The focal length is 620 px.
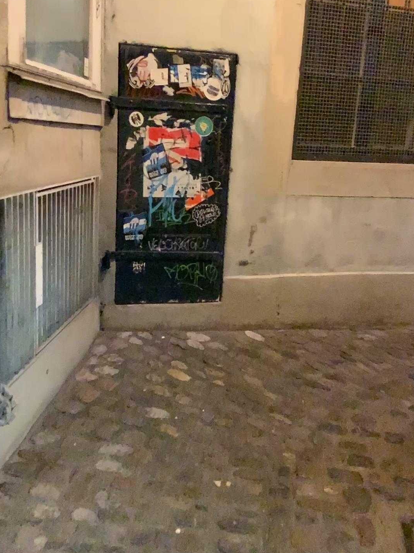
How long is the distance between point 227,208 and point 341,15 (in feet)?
3.89

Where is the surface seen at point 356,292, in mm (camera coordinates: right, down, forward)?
(859, 94, 3560)

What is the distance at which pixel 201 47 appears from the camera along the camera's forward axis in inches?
117

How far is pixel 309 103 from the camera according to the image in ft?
10.8

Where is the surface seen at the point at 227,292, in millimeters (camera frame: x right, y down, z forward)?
(112, 88, 3324)

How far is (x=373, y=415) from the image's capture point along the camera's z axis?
8.39ft

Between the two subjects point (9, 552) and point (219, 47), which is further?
point (219, 47)

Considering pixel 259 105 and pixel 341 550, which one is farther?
pixel 259 105

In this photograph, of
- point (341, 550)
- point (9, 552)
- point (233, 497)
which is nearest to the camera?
point (9, 552)

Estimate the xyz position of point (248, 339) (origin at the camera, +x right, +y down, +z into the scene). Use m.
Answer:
(0.22, 0.33, 3.27)

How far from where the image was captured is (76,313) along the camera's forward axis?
275 cm

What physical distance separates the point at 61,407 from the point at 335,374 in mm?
1299

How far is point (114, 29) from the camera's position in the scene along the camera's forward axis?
2.84 m

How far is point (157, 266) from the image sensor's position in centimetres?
318

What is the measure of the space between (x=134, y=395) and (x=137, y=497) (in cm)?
66

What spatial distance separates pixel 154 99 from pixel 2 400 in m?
1.65

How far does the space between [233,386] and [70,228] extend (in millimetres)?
983

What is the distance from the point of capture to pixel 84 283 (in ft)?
9.39

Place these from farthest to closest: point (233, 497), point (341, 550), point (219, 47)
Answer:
point (219, 47) → point (233, 497) → point (341, 550)

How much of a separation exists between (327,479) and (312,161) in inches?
72.1

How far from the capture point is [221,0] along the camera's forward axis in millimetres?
2954

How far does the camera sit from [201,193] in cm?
315

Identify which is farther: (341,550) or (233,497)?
(233,497)
